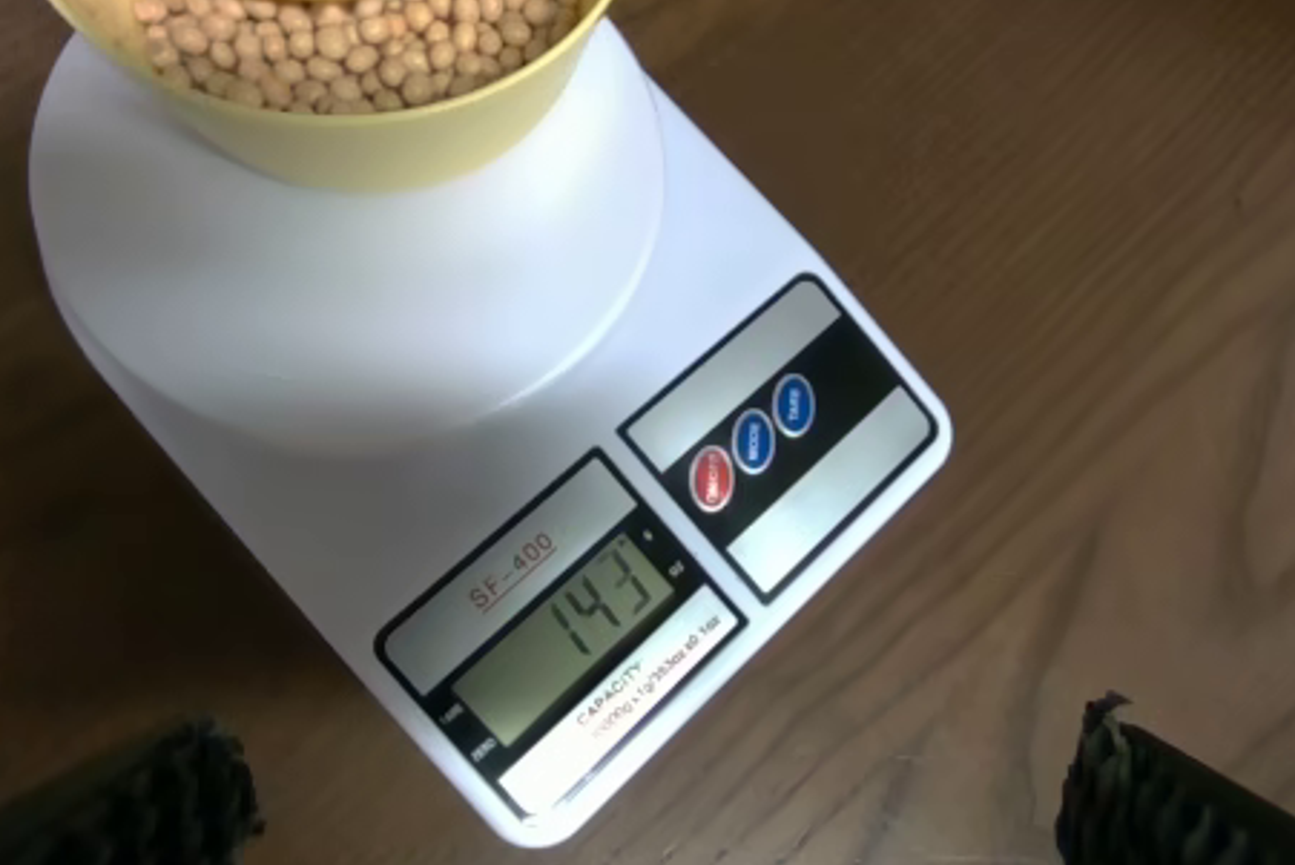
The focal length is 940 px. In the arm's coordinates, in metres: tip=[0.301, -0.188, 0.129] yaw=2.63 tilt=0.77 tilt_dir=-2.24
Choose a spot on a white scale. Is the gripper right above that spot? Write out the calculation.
White scale: pixel (552, 443)
Where the gripper would land: (579, 755)
Gap right in the picture ≈ -0.010 m
Gap up in the picture ≈ 0.070 m
Picture right, in the arm's axes = (cos(yaw), sin(yaw)) = (cos(2.63), sin(2.63)) = (-0.872, 0.490)
Picture up, in the arm's axes = (-sin(yaw), cos(yaw)) = (-0.490, -0.872)
Move = gap right * picture right + gap up * picture up = -0.010 * (-0.872, 0.490) + 0.070 * (-0.490, -0.872) = (-0.026, -0.066) m
Target = tip + move = (0.301, -0.188) + (-0.026, -0.066) = (0.275, -0.254) m
Distance to move = sqrt((-0.026)^2 + (-0.066)^2) = 0.071 m
Lined up (within 0.02 m)? 0.071 >= 0.02, so no
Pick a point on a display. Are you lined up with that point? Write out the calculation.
Display: pixel (610, 599)
Where the gripper would land: (579, 755)
Gap right in the picture ≈ 0.005 m
Gap up in the picture ≈ 0.035 m
Picture right, in the arm's axes = (cos(yaw), sin(yaw)) = (cos(2.63), sin(2.63)) = (-0.872, 0.490)
Picture up, in the arm's axes = (-sin(yaw), cos(yaw)) = (-0.490, -0.872)
Move = gap right * picture right + gap up * picture up = 0.005 * (-0.872, 0.490) + 0.035 * (-0.490, -0.872) = (-0.022, -0.028) m
Target = tip + move = (0.301, -0.188) + (-0.022, -0.028) = (0.279, -0.216) m
Distance to move = sqrt((-0.022)^2 + (-0.028)^2) = 0.036 m
Lined up (within 0.02 m)? 0.036 >= 0.02, so no
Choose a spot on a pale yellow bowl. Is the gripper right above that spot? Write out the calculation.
Pale yellow bowl: pixel (406, 147)
Where the gripper would land: (579, 755)
Gap right in the picture ≈ -0.041 m
Gap up in the picture ≈ 0.108 m
Picture right, in the arm's axes = (cos(yaw), sin(yaw)) = (cos(2.63), sin(2.63)) = (-0.872, 0.490)
Picture up, in the arm's axes = (-sin(yaw), cos(yaw)) = (-0.490, -0.872)
Move = gap right * picture right + gap up * picture up = -0.041 * (-0.872, 0.490) + 0.108 * (-0.490, -0.872) = (-0.017, -0.114) m
Target = tip + move = (0.301, -0.188) + (-0.017, -0.114) = (0.284, -0.302) m
Distance to move = sqrt((-0.017)^2 + (-0.114)^2) = 0.115 m
Lined up (within 0.02 m)? 0.115 >= 0.02, so no
